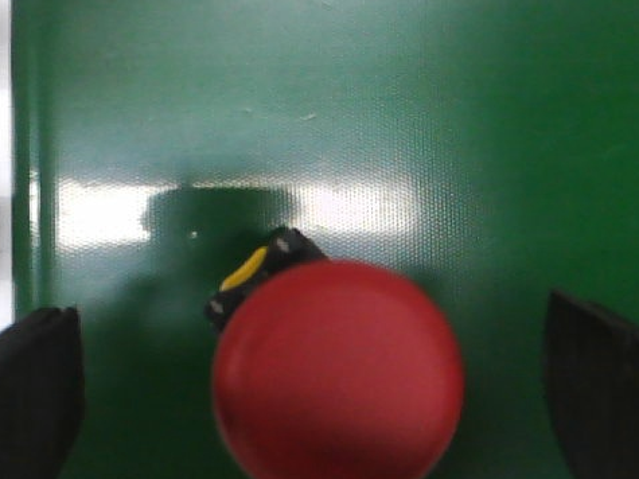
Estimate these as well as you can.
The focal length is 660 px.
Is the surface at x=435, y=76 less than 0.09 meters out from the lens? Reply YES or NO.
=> NO.
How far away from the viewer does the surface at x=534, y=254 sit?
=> Approximately 0.180 meters.
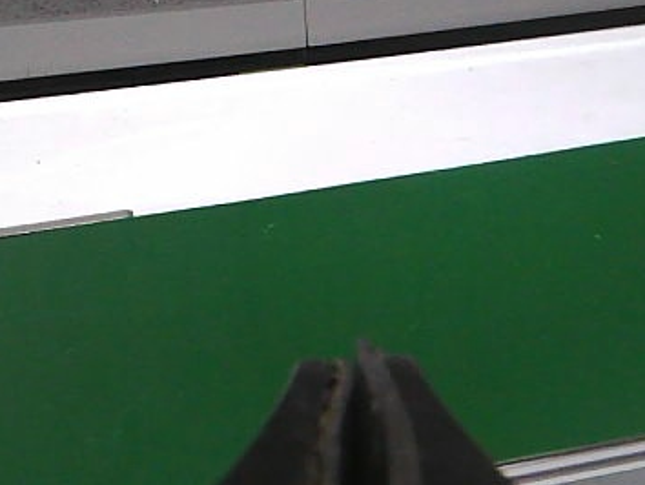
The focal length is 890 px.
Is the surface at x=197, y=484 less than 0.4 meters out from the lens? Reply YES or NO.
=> YES.
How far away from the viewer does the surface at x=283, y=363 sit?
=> Approximately 0.345 meters.
